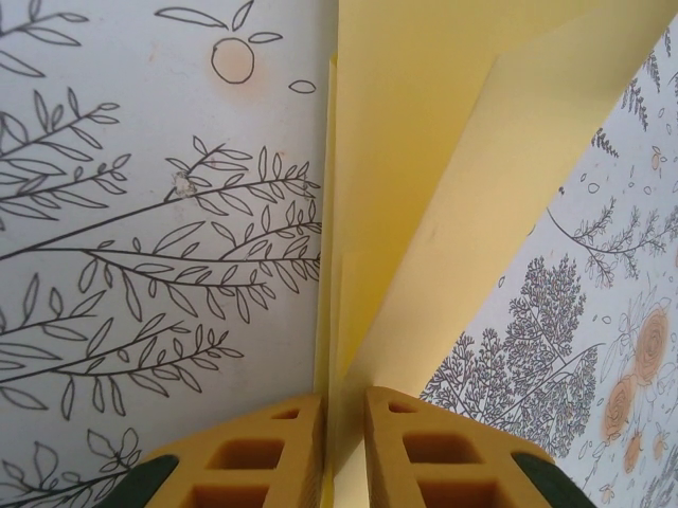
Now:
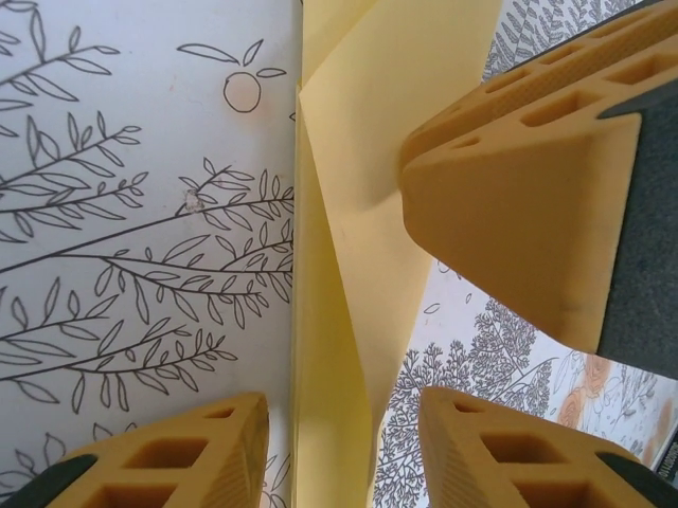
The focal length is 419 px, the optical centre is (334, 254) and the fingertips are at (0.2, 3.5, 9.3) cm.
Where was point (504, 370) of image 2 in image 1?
[544, 359]
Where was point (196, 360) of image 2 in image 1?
[197, 358]
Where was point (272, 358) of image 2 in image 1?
[283, 354]
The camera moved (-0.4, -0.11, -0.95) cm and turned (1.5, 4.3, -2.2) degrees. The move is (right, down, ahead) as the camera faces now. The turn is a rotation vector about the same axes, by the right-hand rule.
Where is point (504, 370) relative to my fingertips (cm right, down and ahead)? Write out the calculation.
Match in image 1: (544, 359)
Lens distortion: small
With the camera's turn undone = (544, 359) rotated by (-1.5, -4.3, 2.2) degrees = (503, 374)
Parallax in y = 374 − 370 = 4 px, too small to triangulate
Depth ≈ 16.4 cm
Right of the camera = (x − centre x) × depth / focal length = (504 − 334) × 16.4 / 419 = 6.7 cm
Down from the camera = (y − centre y) × depth / focal length = (370 − 254) × 16.4 / 419 = 4.5 cm
From the fingertips = (right, down, depth) − fingertips = (6.7, 4.5, 16.4) − (0.2, 3.5, 9.3) = (6.5, 1.0, 7.1) cm
Between the fingers? no
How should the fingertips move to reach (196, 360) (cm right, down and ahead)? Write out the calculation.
Match in image 1: (197, 358)
Lens distortion: small
With the camera's turn undone = (197, 358) rotated by (-1.5, -4.3, 2.2) degrees = (156, 367)
Parallax in x = 156 − 196 = -40 px
Pixels from centre = 156 − 334 = -178 px
Depth = (focal length × move right − pixels from centre × move ahead) / parallax = (419 × (-0.4) − (-178) × (-0.95)) / (-40) = (-167.6 − 169.1) / (-40) = -336.7 / (-40) = 8.4 cm
Right of the camera = (x − centre x) × depth / focal length = (196 − 334) × 8.4 / 419 = -2.8 cm
Down from the camera = (y − centre y) × depth / focal length = (360 − 254) × 8.4 / 419 = 2.1 cm
From the fingertips = (right, down, depth) − fingertips = (-2.8, 2.1, 8.4) − (0.2, 3.5, 9.3) = (-3.0, -1.4, -0.9) cm
Between the fingers? maybe
